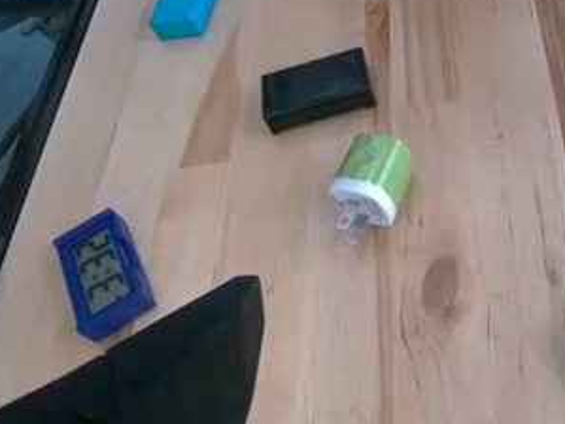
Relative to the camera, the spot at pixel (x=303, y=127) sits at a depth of 352 mm.
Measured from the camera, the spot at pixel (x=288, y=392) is 276 mm away.
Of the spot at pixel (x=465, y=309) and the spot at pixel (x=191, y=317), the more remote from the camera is the spot at pixel (x=465, y=309).
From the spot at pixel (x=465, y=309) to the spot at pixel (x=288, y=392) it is 87 mm.
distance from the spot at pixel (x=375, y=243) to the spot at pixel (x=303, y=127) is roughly 90 mm
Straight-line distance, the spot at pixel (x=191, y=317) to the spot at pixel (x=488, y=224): 219 mm.
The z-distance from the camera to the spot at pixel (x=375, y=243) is 297 mm.
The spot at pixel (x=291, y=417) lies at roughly 269 mm from the camera.
